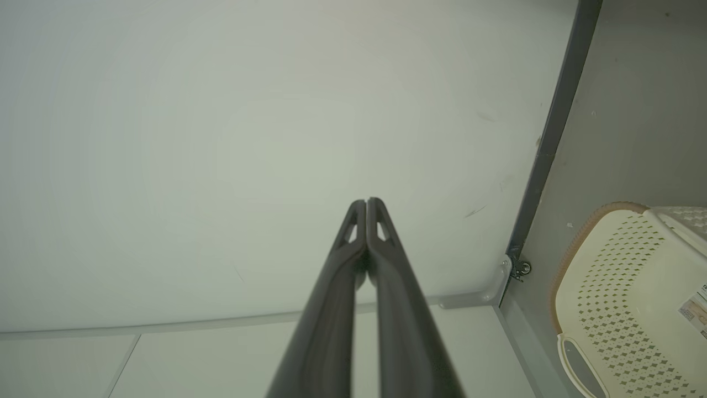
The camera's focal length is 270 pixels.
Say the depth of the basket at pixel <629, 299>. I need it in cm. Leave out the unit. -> 43.7
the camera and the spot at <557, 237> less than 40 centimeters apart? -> no
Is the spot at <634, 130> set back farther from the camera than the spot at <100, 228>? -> no
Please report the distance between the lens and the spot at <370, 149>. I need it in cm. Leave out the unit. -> 57.5
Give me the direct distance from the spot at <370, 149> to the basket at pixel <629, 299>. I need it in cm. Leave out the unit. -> 53.0
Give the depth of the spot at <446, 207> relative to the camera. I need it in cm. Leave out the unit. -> 67.5
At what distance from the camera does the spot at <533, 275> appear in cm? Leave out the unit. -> 71.8
